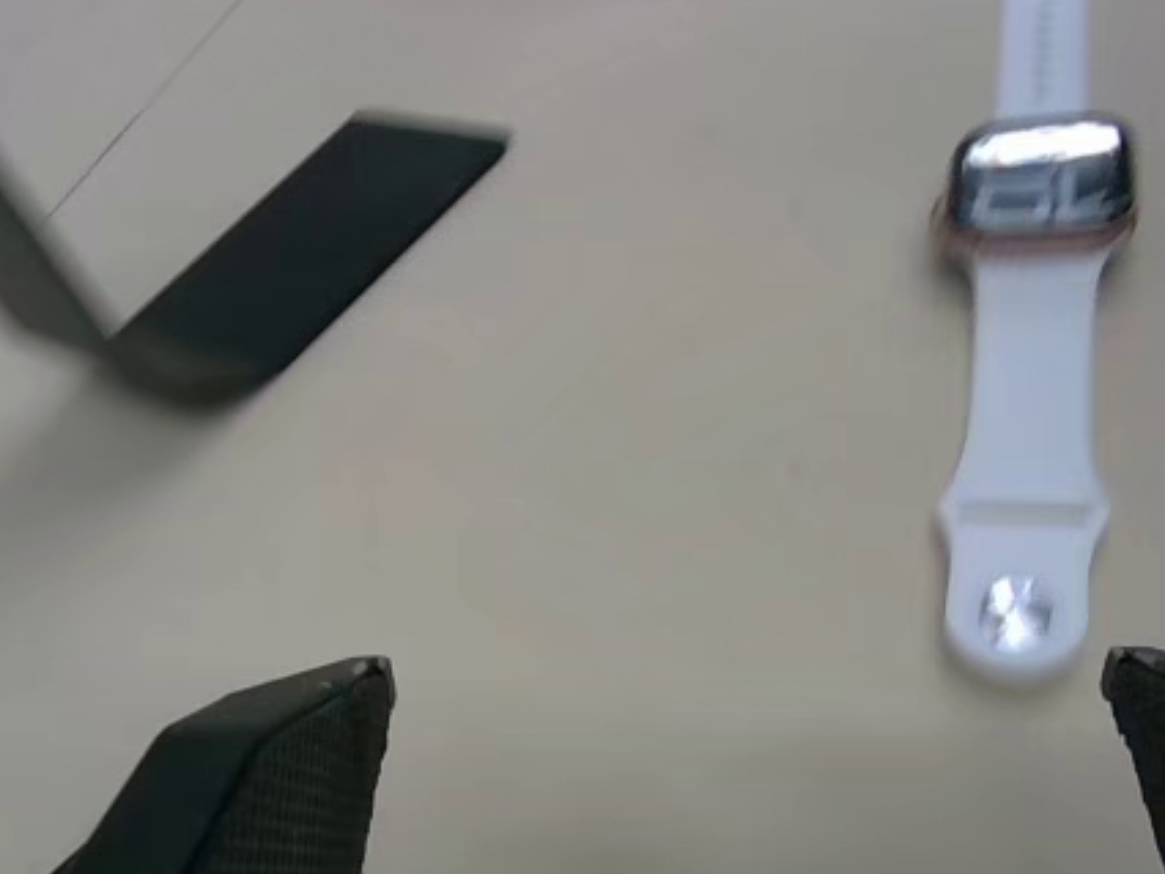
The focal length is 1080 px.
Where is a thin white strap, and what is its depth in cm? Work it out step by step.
Position in the image: (1045, 50)
Opposite edges: (1004, 27), (1086, 27)
Span in pixels = 1086 - 1004 = 82 px
Actual span ~ 1.9 cm
Distance from the camera = focal length * actual span / span in pixels = 1080 * 1.9 / 82 = 25.0 cm
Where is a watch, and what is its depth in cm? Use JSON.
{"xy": [1034, 215], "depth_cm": 20.2}
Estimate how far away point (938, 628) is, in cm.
16.2
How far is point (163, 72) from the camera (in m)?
0.354
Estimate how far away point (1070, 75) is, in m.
0.237
